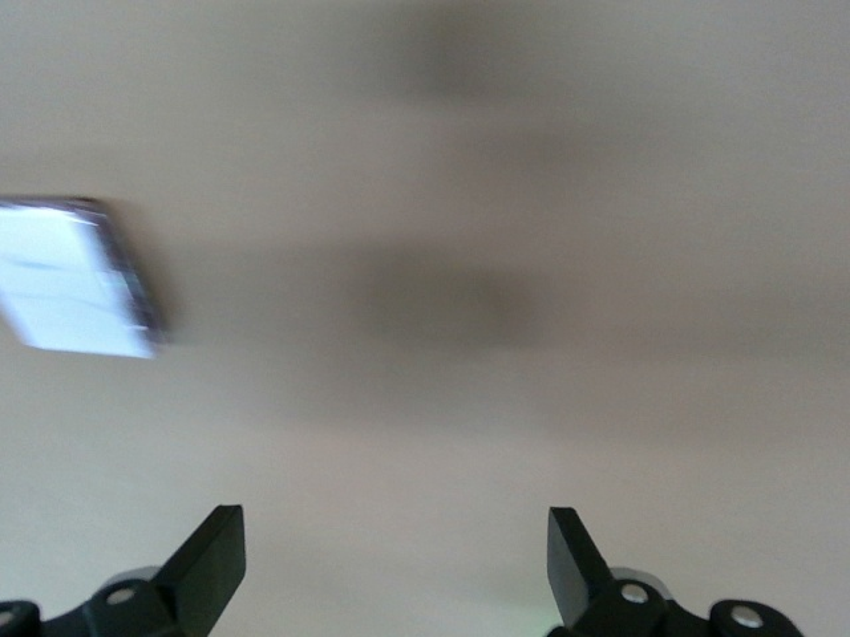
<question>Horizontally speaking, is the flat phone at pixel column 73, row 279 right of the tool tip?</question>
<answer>no</answer>
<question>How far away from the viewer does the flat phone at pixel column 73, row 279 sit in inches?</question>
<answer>10 inches</answer>
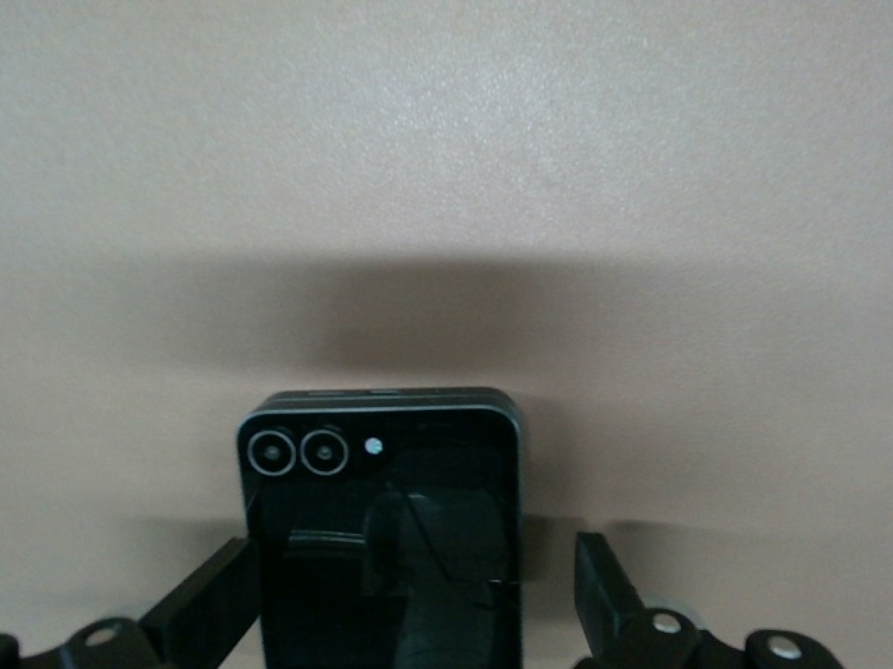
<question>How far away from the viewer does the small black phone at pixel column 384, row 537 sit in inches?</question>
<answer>5 inches</answer>
